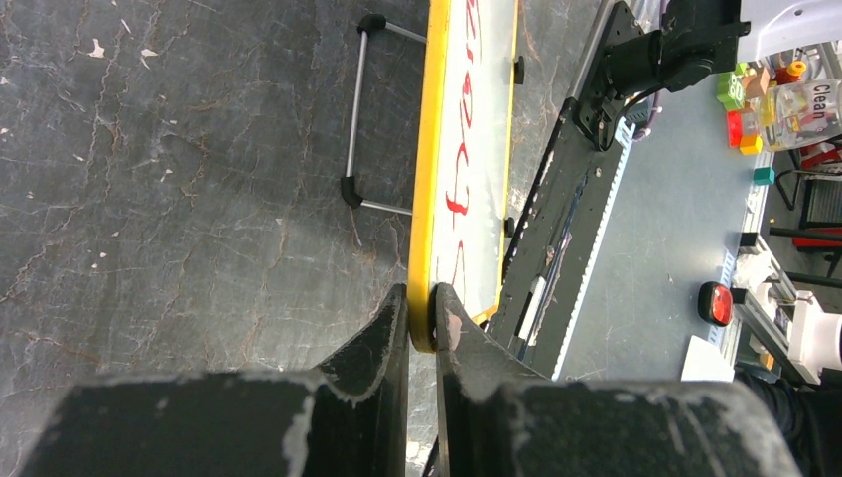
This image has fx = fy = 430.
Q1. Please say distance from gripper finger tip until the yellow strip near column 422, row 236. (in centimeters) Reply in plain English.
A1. The straight-line distance between the gripper tips and the yellow strip near column 422, row 236 is 2.9 centimeters.

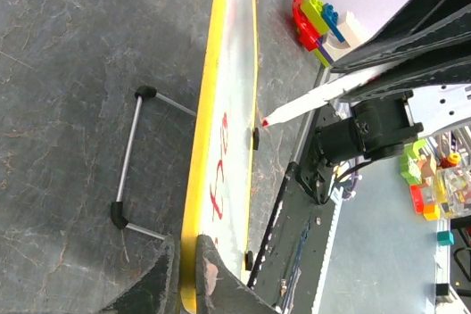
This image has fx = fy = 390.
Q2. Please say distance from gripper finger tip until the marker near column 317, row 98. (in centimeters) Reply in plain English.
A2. The straight-line distance between the gripper tips and the marker near column 317, row 98 is 10.9 centimeters.

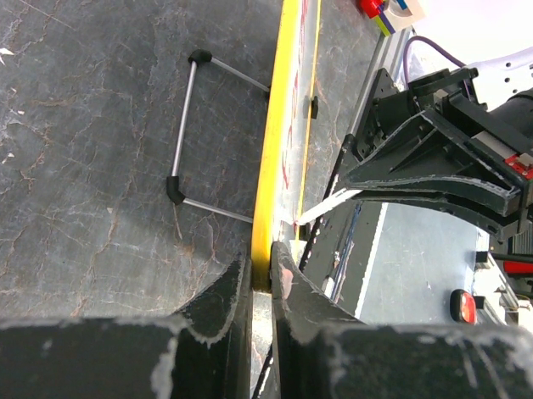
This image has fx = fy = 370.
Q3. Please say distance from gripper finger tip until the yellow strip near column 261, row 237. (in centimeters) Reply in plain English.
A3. The straight-line distance between the gripper tips and the yellow strip near column 261, row 237 is 2.7 centimeters.

